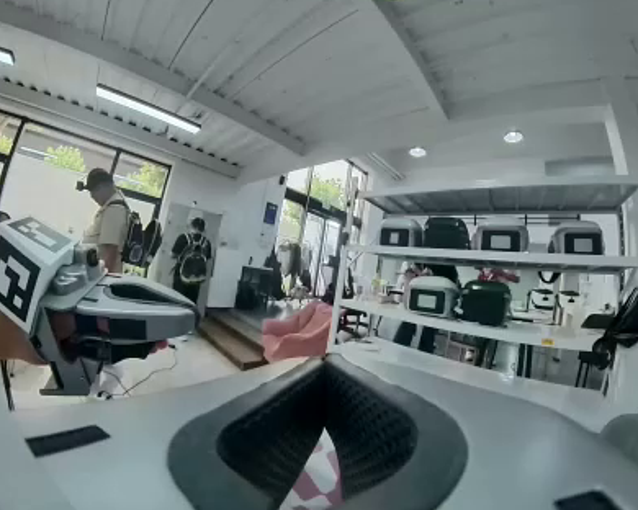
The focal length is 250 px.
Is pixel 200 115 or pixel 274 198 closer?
pixel 200 115

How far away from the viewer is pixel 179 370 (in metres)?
2.24

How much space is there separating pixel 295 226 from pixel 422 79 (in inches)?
175.74

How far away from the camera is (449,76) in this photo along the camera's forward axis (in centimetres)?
156.6

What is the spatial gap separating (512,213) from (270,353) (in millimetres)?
2443

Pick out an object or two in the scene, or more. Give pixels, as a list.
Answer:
- checked cloth (318, 474)

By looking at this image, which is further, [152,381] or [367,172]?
[367,172]

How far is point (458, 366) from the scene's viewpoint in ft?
5.33

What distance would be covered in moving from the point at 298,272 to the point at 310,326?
308.4 cm

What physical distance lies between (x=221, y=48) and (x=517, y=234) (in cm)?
260.6

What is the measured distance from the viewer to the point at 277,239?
5324mm

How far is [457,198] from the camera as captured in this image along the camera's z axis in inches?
62.60

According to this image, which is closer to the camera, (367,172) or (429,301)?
(429,301)

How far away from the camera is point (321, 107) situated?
231.5cm

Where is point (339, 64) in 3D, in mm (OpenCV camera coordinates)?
(158, -1558, 1685)

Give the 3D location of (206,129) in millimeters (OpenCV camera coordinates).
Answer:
(-1620, -1760, 3109)

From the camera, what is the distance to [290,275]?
562.4 centimetres

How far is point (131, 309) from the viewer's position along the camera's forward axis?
182 mm
